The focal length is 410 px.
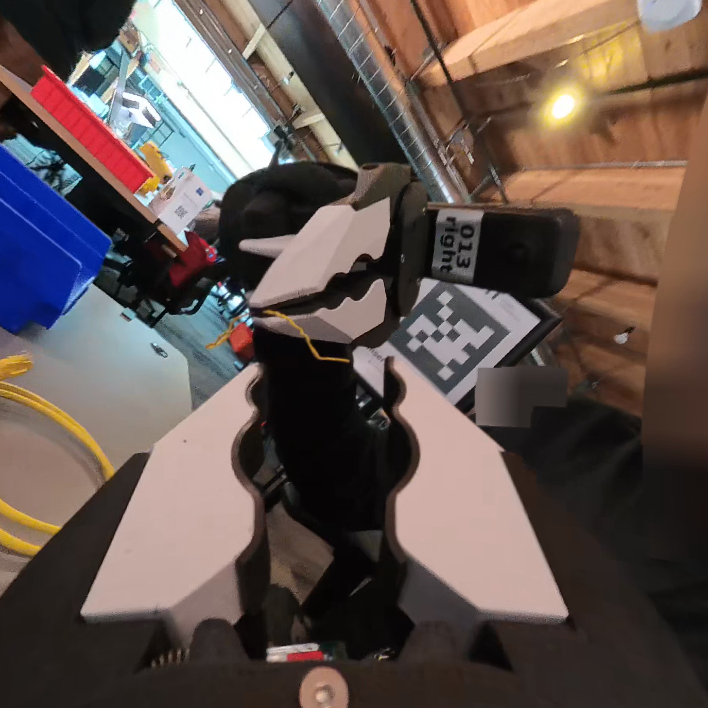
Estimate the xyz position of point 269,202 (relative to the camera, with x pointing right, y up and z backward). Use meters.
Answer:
(-0.041, 0.070, -0.206)

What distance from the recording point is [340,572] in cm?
48.9

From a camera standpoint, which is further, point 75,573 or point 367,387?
point 367,387

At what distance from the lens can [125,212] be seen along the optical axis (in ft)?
5.283

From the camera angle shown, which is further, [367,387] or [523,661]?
[367,387]

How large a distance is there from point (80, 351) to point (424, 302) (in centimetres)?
54.0

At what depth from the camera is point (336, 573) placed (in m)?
0.490

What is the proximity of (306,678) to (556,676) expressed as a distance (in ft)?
0.108

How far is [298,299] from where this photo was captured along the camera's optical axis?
0.157 m

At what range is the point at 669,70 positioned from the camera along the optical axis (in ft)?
9.366

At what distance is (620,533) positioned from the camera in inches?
13.97

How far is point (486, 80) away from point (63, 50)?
3324 mm

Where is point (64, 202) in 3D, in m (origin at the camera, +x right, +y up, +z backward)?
(-0.373, 0.188, -0.536)

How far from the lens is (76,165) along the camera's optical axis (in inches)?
59.77

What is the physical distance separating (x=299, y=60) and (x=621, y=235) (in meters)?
3.216

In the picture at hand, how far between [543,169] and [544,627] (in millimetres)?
4805

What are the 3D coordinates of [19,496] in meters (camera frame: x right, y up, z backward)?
(-0.225, -0.096, -0.252)

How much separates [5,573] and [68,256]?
0.282 meters

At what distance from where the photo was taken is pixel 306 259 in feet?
0.527

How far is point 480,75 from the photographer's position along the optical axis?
3914 mm
